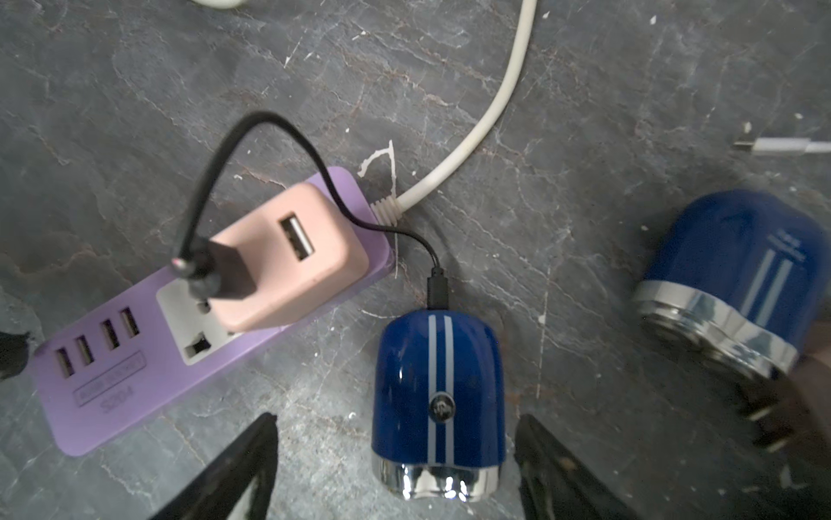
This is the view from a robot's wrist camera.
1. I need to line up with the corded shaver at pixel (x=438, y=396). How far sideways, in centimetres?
Right by 1.4 centimetres
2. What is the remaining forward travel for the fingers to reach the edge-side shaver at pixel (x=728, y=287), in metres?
0.035 metres
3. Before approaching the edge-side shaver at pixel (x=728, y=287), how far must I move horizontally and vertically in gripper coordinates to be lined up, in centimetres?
Right by 12.7 centimetres; up by 2.8 centimetres
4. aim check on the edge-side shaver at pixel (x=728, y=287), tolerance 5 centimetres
No
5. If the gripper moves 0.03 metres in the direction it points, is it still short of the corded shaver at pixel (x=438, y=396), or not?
No
